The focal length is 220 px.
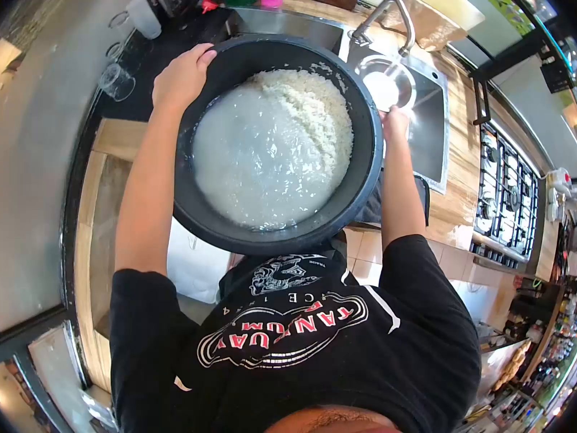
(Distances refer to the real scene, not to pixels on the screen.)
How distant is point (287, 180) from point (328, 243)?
30.7cm

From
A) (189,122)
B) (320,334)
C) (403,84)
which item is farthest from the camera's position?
(403,84)

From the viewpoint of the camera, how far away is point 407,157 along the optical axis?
0.412 m

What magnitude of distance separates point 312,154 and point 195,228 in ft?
0.875

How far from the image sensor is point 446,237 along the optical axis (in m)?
0.554

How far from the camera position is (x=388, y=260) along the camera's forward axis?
0.363 m

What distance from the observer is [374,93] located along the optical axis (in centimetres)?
65.8

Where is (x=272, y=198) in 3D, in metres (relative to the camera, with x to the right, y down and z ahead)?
(-0.031, -0.036, 0.428)

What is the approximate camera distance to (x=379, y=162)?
1.040 feet

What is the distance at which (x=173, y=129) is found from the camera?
0.854 ft

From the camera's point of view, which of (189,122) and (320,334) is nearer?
(320,334)

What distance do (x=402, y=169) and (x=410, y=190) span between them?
47 millimetres

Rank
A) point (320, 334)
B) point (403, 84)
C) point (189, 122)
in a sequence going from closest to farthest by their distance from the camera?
1. point (320, 334)
2. point (189, 122)
3. point (403, 84)

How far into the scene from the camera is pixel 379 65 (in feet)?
1.492

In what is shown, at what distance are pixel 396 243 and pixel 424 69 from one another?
1.968ft

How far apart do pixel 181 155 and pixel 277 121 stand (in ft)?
0.676

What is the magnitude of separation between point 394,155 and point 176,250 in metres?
0.993

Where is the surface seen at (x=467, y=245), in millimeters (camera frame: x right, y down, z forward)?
(580, 93, 541)

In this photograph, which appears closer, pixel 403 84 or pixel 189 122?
pixel 189 122

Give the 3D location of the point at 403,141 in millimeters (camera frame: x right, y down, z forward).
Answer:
(251, -162, 420)

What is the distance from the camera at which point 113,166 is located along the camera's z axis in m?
0.480

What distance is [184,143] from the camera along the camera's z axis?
392 millimetres
